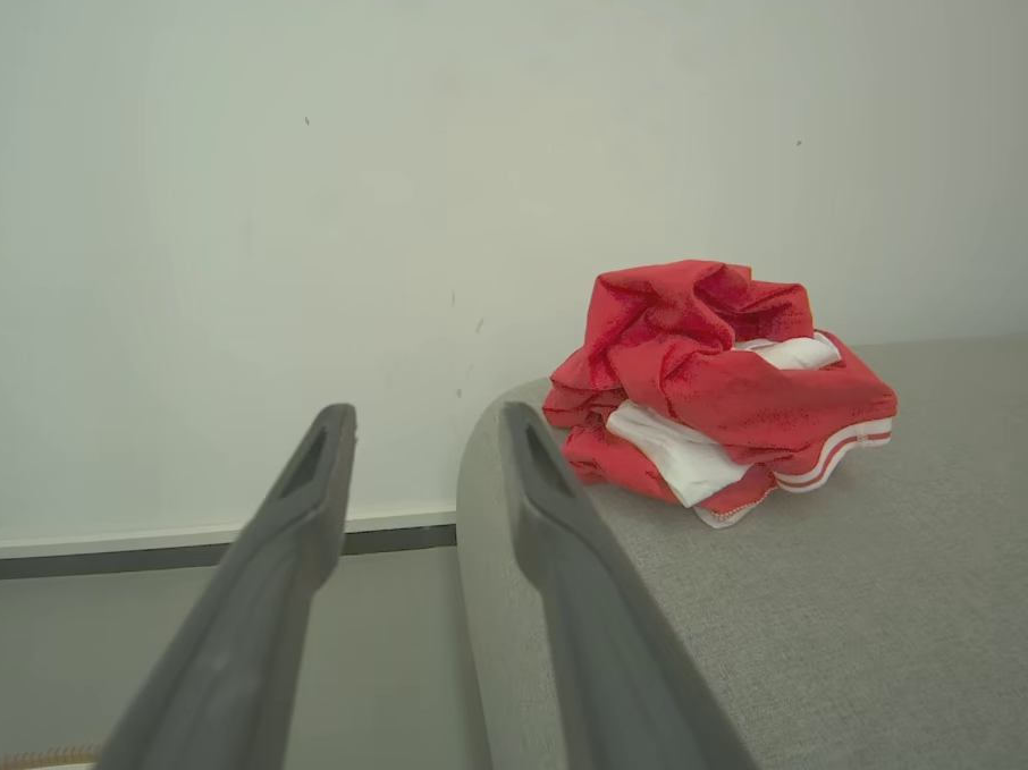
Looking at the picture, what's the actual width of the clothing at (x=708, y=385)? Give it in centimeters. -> That'd be about 18.0 centimeters.
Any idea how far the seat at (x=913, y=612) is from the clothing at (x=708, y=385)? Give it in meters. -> Around 0.147 meters, point to point.
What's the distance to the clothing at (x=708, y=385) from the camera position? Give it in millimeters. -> Looks like 307 millimeters.
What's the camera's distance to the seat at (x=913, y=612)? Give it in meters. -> 0.262 meters, roughly.
